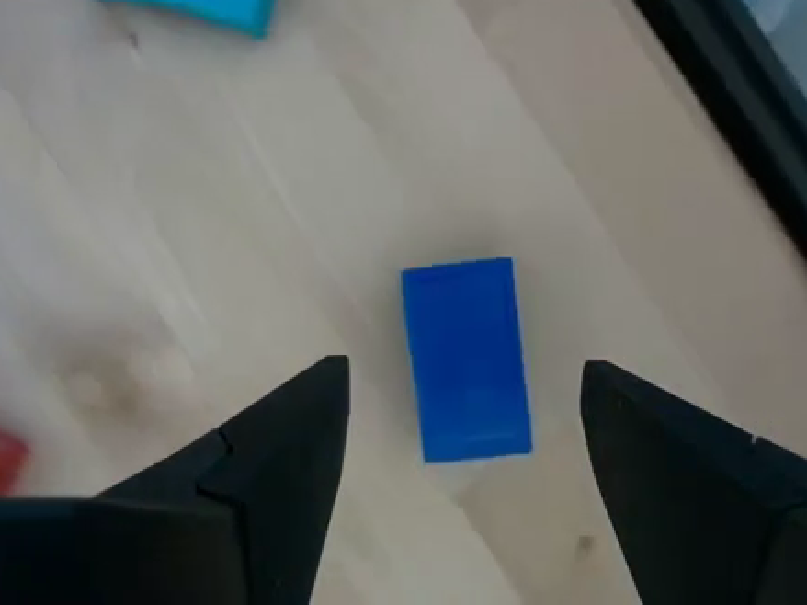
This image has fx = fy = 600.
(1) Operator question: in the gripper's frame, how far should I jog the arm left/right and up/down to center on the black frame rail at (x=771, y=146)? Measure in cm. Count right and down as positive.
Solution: (10.8, -3.1)
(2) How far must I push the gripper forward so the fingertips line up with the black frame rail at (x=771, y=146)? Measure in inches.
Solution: 3.9
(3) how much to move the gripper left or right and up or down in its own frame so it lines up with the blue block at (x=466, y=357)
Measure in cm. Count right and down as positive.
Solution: (0.8, 3.0)
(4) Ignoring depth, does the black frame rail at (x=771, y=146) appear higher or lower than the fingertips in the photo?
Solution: higher
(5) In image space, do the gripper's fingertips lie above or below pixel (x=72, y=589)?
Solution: above
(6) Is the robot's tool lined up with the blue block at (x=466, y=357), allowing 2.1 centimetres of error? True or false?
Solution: false
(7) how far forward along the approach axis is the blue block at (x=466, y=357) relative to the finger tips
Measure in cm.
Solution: 6.9
